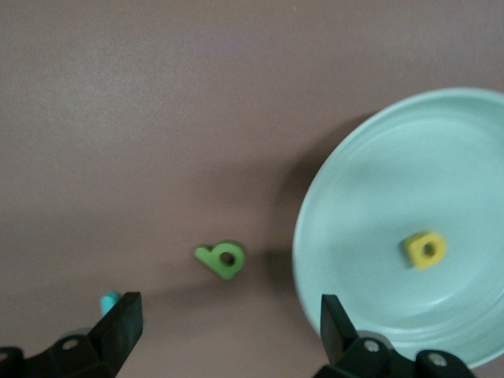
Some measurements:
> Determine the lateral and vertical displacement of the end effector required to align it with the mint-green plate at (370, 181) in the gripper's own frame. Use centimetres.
9.2 centimetres to the right / 6.0 centimetres up
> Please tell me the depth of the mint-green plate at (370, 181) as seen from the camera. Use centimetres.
about 21.0 centimetres
